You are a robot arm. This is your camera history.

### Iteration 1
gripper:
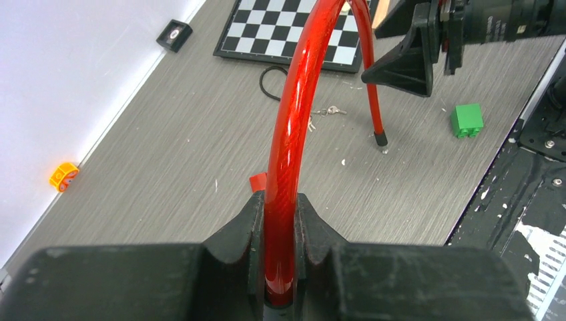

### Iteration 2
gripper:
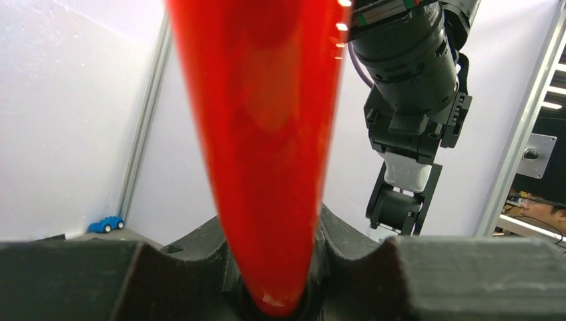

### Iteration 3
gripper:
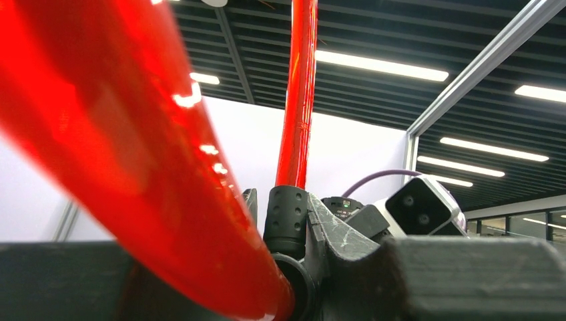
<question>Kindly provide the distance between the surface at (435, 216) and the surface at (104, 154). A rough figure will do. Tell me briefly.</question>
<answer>Roughly 24 cm in a straight line.</answer>
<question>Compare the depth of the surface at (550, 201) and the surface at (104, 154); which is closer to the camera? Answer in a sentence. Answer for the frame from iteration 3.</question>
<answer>The surface at (104, 154) is closer to the camera.</answer>
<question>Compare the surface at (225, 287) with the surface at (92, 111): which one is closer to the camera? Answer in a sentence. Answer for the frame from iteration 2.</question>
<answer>That's the surface at (225, 287).</answer>
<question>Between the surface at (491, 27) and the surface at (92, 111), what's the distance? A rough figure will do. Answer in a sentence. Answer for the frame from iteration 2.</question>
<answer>I'd say 103 cm.</answer>
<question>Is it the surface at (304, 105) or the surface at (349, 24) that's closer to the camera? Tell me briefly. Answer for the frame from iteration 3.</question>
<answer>the surface at (304, 105)</answer>
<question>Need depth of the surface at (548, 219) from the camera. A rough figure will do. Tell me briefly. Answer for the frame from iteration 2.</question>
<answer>Around 75 cm.</answer>
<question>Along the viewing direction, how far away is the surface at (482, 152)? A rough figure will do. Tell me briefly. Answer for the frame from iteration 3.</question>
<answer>Around 340 cm.</answer>
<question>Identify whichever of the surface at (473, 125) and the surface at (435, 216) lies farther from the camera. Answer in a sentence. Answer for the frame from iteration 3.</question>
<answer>The surface at (473, 125) is the farther one.</answer>
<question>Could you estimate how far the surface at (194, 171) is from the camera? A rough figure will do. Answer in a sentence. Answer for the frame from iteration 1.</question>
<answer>The camera is 58 cm from the surface at (194, 171).</answer>
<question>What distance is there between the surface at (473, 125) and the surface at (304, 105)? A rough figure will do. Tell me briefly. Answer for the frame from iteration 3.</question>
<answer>Estimated: 349 cm.</answer>
